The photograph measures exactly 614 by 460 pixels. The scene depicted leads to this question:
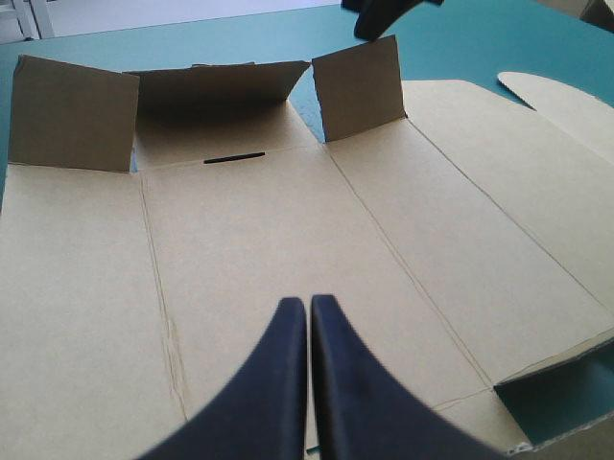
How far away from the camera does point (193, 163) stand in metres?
0.47

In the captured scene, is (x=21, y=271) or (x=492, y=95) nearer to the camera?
(x=21, y=271)

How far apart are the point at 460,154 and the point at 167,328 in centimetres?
34.3

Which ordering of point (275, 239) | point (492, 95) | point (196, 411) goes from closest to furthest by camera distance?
point (196, 411), point (275, 239), point (492, 95)

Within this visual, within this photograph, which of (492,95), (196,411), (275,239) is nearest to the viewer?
(196,411)

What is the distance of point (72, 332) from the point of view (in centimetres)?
31.7

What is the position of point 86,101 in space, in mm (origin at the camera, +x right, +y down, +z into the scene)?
(-190, -92, 419)

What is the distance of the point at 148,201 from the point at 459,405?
11.53 inches

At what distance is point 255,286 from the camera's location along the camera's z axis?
355mm

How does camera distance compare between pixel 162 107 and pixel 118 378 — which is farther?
pixel 162 107

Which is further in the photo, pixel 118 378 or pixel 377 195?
pixel 377 195

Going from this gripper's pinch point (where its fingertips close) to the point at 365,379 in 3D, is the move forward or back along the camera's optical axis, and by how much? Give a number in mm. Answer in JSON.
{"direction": "back", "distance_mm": 42}

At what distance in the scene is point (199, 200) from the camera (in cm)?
42.6

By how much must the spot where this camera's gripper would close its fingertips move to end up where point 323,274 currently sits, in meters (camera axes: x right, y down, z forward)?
(0.014, 0.021, 0.246)

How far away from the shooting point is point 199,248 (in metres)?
0.38

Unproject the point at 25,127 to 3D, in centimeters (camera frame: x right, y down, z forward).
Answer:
(-24.2, -6.9, 41.8)

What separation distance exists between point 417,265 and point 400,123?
0.22 m

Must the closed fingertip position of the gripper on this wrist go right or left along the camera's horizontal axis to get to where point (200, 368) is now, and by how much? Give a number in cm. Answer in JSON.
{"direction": "left", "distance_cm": 6.7}

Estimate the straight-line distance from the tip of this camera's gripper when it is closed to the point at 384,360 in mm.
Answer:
211

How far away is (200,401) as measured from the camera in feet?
0.94

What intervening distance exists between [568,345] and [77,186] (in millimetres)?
416

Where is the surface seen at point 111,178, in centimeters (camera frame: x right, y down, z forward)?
(-17.8, -2.6, 44.3)

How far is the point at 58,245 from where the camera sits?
1.230ft

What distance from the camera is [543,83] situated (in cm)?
65.1

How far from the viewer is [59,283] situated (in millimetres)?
347

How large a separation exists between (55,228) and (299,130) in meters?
0.26

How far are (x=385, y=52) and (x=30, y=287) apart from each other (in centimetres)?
38.5
